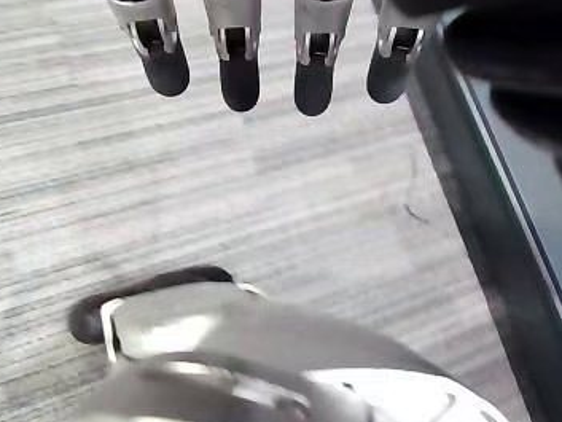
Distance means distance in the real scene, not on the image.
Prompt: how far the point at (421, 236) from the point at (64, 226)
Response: Approx. 0.466 m.

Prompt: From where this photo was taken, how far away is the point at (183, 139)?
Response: Approx. 0.646 m.

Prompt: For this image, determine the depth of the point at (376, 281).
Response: Approx. 0.652 m.

